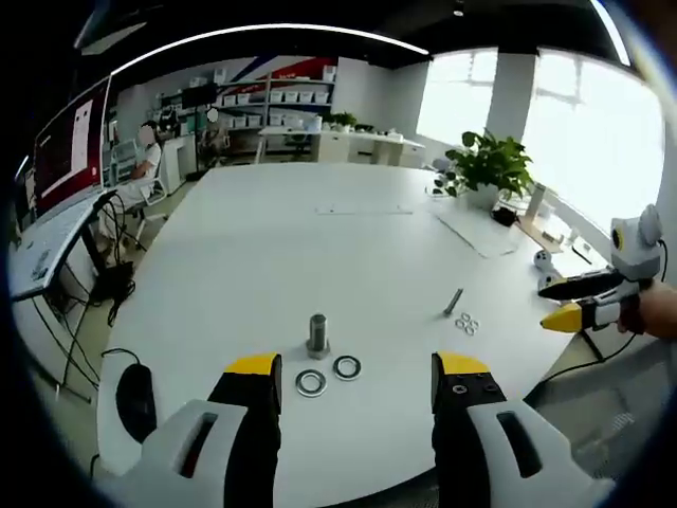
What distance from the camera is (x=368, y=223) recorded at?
57.5 centimetres

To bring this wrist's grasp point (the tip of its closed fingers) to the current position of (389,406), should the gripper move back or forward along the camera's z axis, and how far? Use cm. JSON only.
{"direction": "forward", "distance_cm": 9.3}

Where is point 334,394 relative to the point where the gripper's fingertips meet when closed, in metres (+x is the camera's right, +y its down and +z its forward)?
(-0.018, 0.109, 0.101)

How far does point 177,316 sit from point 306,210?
0.430 metres

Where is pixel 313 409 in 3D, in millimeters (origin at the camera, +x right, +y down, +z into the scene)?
(-44, 170, 206)

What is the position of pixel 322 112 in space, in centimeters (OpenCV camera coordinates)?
(-78.1, -368.2, 481.4)

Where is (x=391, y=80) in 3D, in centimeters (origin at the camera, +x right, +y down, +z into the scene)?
(105.6, -475.1, 458.8)

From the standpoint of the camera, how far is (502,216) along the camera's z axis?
0.777 meters

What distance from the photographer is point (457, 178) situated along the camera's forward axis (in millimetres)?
832

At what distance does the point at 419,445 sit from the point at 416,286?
27.6 cm

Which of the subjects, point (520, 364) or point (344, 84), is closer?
point (520, 364)

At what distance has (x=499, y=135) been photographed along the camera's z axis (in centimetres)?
213.0

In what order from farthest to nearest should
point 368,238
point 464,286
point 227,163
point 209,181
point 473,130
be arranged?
point 227,163 → point 473,130 → point 209,181 → point 368,238 → point 464,286

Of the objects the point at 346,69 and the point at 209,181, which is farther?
the point at 346,69

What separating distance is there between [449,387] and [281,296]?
30.7cm

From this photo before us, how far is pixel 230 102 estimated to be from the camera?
4.014 metres

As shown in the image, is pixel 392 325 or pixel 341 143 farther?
pixel 341 143

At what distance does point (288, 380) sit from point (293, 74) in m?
6.347

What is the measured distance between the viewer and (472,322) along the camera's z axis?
1.111 ft

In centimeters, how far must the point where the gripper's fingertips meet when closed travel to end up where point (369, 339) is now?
18.5

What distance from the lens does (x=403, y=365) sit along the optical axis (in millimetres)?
266

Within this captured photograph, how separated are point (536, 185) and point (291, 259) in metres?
1.223

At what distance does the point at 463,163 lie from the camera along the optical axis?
774mm

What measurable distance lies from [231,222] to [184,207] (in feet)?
0.764

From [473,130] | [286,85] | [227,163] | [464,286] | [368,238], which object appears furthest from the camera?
[286,85]

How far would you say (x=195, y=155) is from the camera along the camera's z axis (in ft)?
9.808

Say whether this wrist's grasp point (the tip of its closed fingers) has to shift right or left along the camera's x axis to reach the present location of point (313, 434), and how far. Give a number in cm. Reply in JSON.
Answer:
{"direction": "left", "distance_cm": 3.9}
